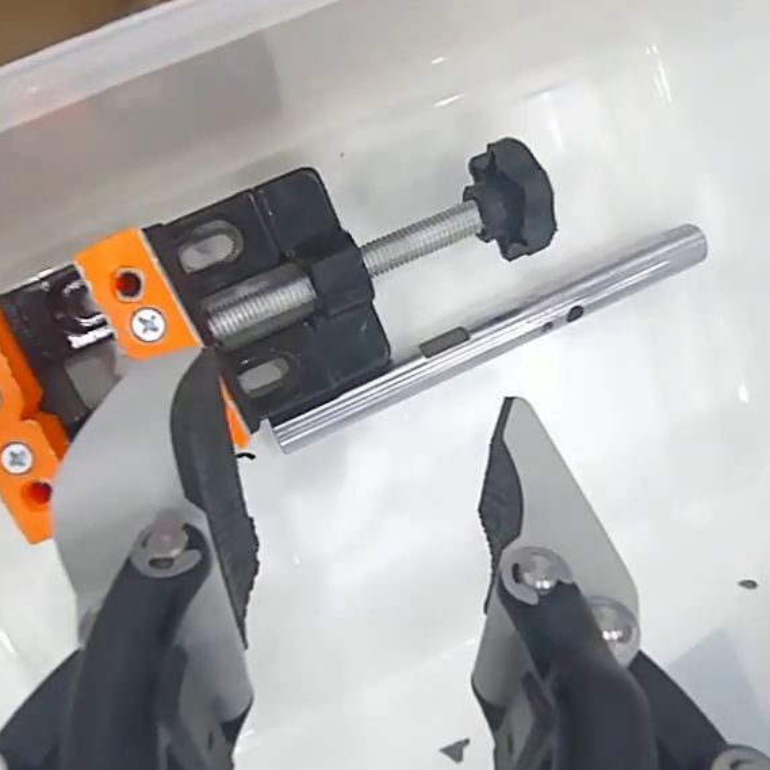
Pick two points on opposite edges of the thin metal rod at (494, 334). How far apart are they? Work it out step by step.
Physical size ≈ 15.4 cm
Endpoints: (279, 435), (704, 236)
Size in pixels = √((704 − 279)² + (435 − 236)²) = 469 px
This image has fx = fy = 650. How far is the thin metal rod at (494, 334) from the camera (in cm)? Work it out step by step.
Distance = focal length × physical size / size in pixels = 650 × 15.4 / 469 = 21.3 cm
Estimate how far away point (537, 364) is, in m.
0.219
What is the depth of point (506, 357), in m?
0.216
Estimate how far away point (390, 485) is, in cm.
21.7
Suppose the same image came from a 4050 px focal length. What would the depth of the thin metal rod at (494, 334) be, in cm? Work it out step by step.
Distance = focal length × physical size / size in pixels = 4050 × 15.4 / 469 = 133.0 cm
